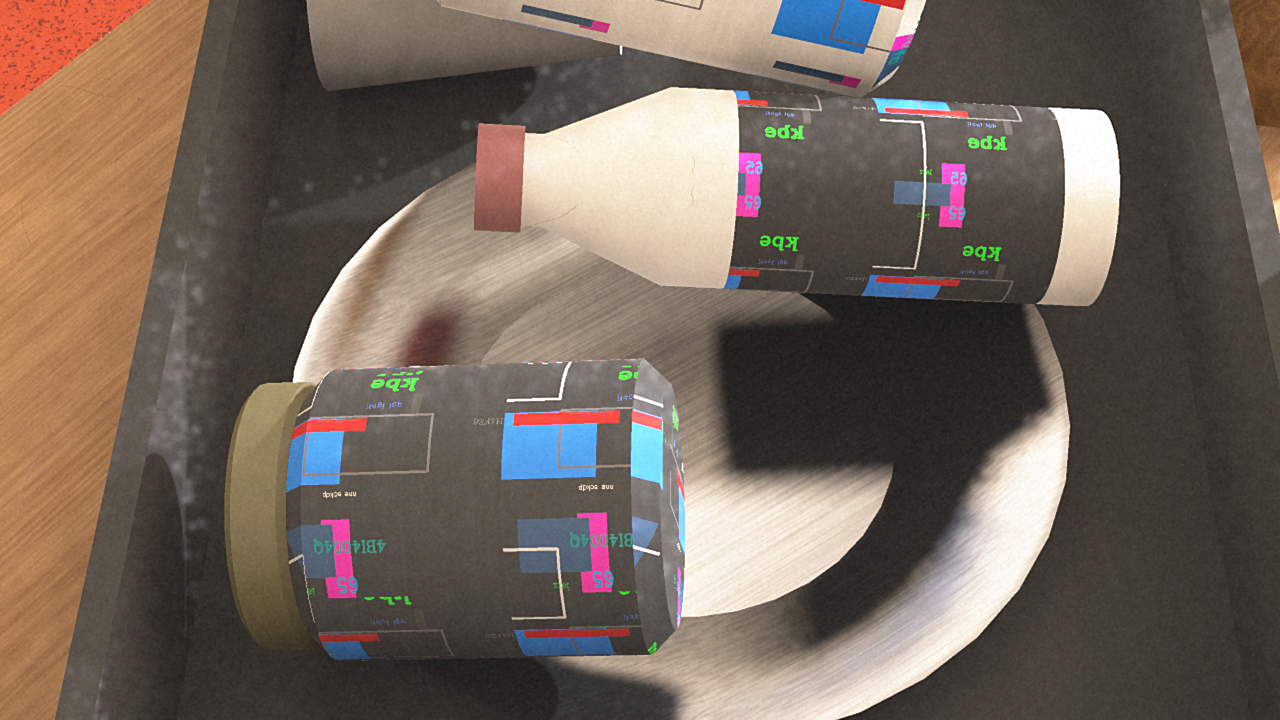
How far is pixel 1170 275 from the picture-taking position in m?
0.647

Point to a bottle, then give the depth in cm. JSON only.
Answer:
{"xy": [821, 194], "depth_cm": 56.9}

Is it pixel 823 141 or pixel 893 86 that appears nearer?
pixel 823 141

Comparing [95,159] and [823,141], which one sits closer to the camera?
[823,141]

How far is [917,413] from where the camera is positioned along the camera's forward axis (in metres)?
0.607

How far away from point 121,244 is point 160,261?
11.0 cm

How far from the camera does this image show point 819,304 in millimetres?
635

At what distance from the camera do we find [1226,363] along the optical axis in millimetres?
582

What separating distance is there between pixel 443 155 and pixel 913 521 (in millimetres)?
203

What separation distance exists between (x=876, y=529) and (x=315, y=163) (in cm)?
22.4

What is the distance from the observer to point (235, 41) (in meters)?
0.617

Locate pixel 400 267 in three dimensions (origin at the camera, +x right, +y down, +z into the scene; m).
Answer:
(-0.072, -0.028, 0.630)

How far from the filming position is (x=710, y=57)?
599mm

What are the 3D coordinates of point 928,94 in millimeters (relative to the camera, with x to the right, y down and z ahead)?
(95, -88, 696)

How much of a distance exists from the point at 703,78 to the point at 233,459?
0.854 feet

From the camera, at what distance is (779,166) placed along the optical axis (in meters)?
0.569

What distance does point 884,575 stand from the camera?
570 millimetres
